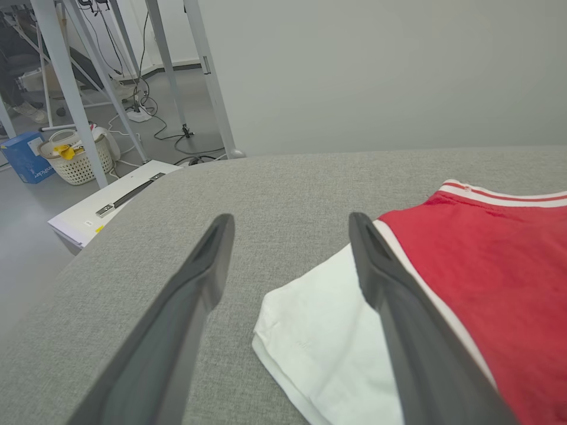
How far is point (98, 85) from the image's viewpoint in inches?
71.56

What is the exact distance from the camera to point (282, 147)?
2.032 ft

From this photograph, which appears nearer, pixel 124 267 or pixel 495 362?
pixel 495 362

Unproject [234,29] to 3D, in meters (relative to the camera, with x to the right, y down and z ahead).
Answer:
(-0.085, -0.322, 0.487)

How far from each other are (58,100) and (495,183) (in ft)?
7.629

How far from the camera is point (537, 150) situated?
12.07 inches

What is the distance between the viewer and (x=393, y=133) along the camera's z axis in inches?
21.48

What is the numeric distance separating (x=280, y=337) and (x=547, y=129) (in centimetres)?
58.8

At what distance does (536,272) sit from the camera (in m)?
0.178

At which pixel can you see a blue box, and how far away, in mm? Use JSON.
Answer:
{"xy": [26, 157], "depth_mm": 1102}

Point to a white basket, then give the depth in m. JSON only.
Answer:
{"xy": [76, 159], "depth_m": 1.031}

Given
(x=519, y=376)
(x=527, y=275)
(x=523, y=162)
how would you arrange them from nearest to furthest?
1. (x=519, y=376)
2. (x=527, y=275)
3. (x=523, y=162)

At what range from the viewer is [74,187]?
43.46 inches

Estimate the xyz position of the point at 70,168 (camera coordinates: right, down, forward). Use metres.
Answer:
(-0.785, -0.162, 1.026)

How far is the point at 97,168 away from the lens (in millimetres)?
890

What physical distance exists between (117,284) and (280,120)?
0.443 meters

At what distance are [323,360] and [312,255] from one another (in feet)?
0.254

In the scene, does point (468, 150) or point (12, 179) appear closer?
point (468, 150)

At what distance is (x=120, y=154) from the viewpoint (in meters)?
1.239
